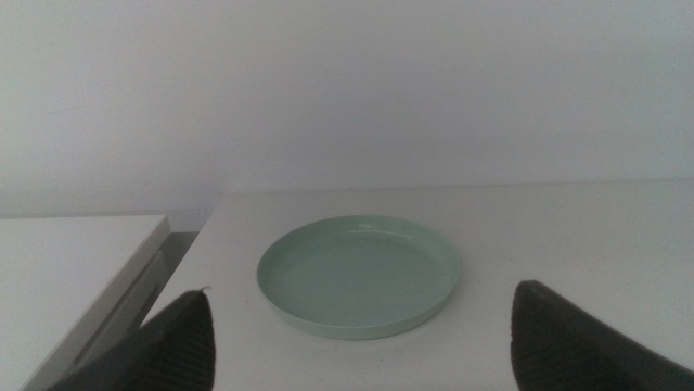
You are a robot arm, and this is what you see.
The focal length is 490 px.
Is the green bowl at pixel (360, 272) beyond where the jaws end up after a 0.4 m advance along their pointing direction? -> no
